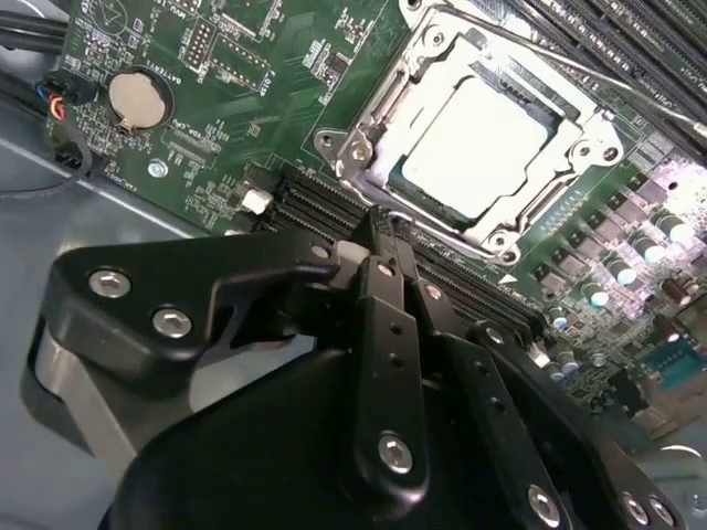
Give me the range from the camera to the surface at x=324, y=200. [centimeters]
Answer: The surface at x=324, y=200 sits about 17.9 cm away.
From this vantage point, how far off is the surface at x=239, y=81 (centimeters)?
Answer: The surface at x=239, y=81 sits about 15.8 cm away.
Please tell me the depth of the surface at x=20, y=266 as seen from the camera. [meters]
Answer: Its depth is about 0.147 m.
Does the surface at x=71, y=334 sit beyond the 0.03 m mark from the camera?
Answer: yes
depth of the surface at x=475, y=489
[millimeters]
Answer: Around 70 mm.
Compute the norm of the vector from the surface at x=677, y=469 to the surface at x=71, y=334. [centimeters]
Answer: Around 23.5 cm.
